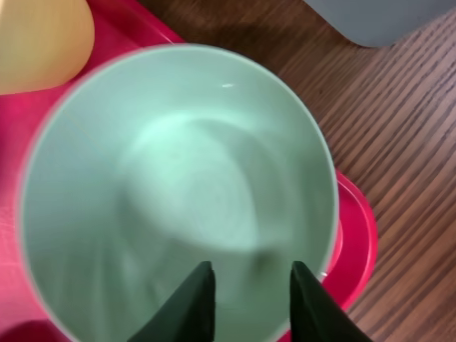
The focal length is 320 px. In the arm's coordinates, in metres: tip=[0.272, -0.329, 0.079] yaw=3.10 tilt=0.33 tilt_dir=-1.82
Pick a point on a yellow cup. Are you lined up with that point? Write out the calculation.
Yellow cup: pixel (16, 28)
Going straight down, the gripper lands at: (243, 212)
Gap right in the image ≈ -0.063 m
Gap up in the image ≈ 0.069 m
Image right, in the arm's axes = (cos(yaw), sin(yaw)) = (cos(3.10), sin(3.10)) = (-0.999, 0.042)
Image up, in the arm's axes = (-sin(yaw), cos(yaw)) = (-0.042, -0.999)
Move = gap right × image right + gap up × image up = -0.063 × (-0.999, 0.042) + 0.069 × (-0.042, -0.999) = (0.060, -0.072) m
Target = tip + move = (0.272, -0.329) + (0.060, -0.072) = (0.332, -0.401) m
Distance to move = √(0.060² + (-0.072)²) = 0.094 m
Lined up (within 0.02 m)? 0.094 ≥ 0.02, so no
